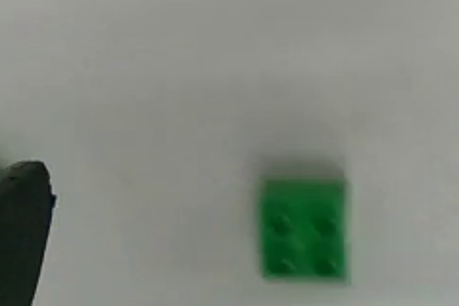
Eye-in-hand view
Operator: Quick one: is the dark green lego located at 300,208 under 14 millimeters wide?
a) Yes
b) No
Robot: b)
